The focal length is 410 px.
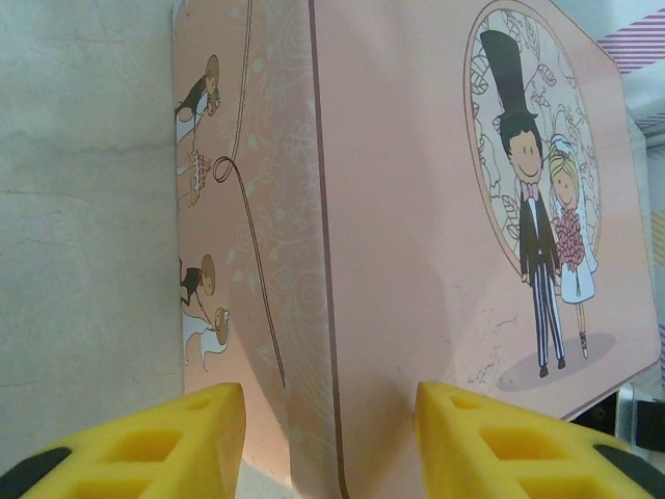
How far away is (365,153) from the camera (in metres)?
0.095

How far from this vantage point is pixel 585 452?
6.1 cm

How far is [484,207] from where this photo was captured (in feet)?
0.413

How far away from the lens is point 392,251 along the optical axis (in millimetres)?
97

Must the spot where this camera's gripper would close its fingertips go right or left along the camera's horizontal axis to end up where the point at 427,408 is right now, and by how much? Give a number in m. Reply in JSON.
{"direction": "right", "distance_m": 0.020}

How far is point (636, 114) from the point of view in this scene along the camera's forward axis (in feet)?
1.998

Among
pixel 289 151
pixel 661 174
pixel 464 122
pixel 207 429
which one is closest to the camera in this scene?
pixel 207 429

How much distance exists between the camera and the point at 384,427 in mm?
89

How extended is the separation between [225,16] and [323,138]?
6.0 cm

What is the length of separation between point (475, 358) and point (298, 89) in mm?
85

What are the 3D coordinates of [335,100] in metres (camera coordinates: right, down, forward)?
(0.002, -0.034, 0.091)

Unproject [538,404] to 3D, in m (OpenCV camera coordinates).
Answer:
(0.070, 0.051, 0.134)

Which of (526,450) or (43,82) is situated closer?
(526,450)

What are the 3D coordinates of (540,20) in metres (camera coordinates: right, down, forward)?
(0.089, -0.096, 0.168)

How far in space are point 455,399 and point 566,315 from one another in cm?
10.1

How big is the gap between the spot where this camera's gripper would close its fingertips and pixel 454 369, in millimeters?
37

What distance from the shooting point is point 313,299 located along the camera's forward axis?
0.276ft

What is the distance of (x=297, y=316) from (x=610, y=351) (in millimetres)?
165

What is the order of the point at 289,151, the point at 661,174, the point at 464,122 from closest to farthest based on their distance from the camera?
the point at 289,151
the point at 464,122
the point at 661,174

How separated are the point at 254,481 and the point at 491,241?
5.00 inches

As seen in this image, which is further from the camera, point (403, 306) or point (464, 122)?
point (464, 122)

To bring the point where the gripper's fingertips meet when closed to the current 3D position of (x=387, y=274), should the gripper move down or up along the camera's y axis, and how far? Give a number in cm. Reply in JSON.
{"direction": "up", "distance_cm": 3.0}

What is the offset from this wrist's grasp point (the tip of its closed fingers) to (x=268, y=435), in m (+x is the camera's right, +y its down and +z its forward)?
(-0.015, 0.009, 0.004)

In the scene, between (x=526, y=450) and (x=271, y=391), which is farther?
(x=271, y=391)

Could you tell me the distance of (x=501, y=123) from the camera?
0.453ft

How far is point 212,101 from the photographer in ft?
0.407

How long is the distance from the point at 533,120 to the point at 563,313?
2.93 inches
